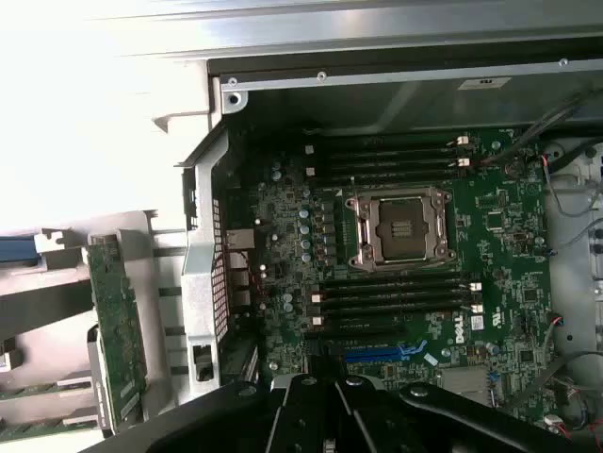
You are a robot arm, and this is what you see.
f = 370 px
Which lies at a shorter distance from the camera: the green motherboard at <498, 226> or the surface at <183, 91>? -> surface at <183, 91>
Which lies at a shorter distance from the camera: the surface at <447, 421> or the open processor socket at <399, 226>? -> surface at <447, 421>
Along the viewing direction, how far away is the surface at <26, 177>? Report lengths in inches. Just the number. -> 14.6
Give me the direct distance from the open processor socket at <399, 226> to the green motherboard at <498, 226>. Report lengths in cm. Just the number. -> 9.8
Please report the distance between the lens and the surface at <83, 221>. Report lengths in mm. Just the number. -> 366
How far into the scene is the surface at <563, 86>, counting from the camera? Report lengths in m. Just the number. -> 0.264
